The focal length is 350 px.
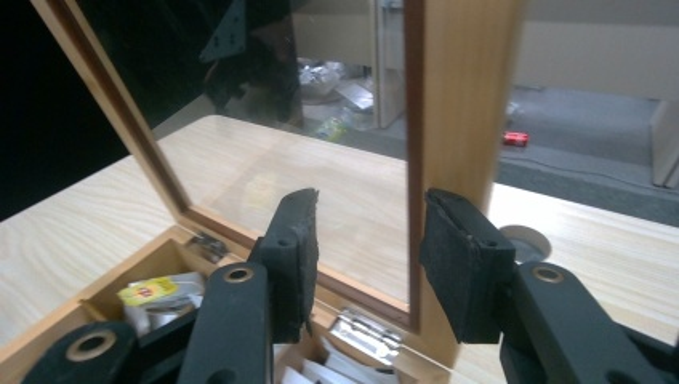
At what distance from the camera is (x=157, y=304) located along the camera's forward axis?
0.750 feet

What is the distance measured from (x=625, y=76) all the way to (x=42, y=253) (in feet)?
5.24

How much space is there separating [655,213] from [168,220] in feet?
4.94

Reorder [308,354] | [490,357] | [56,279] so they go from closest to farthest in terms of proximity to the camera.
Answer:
[308,354], [490,357], [56,279]

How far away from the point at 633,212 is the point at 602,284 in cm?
122.5

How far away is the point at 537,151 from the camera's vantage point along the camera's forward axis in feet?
5.03

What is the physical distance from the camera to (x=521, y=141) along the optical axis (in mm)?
1554

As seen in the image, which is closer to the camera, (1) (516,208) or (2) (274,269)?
(2) (274,269)

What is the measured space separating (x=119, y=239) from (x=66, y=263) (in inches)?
2.05

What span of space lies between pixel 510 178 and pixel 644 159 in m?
0.57

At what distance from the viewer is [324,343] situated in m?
0.20

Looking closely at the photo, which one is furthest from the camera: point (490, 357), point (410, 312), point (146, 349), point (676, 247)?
point (676, 247)

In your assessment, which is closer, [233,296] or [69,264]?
[233,296]

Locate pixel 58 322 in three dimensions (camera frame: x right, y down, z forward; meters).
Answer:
(-0.176, 0.082, 0.217)

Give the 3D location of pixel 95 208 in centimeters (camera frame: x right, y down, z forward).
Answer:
(-30.3, 2.1, 43.0)

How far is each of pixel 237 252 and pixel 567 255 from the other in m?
0.28

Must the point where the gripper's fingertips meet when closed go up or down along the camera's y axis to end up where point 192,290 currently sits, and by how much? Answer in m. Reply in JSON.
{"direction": "down", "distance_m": 0.062}

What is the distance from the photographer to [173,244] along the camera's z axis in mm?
269

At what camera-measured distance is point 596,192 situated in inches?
51.05

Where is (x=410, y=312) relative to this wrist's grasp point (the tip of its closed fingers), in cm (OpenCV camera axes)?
(2.6, 5.2, 5.7)

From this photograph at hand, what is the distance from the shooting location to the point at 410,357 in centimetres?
17.8

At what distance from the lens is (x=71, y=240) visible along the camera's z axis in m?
0.39

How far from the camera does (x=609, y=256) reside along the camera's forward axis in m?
0.30

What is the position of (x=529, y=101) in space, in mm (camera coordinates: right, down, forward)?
(1045, -496, 1901)

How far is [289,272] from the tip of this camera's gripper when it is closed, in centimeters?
4.4

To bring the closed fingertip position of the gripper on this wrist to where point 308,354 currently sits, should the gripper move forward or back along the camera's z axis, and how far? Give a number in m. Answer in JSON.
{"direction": "forward", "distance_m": 0.092}

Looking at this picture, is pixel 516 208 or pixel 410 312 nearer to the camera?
pixel 410 312
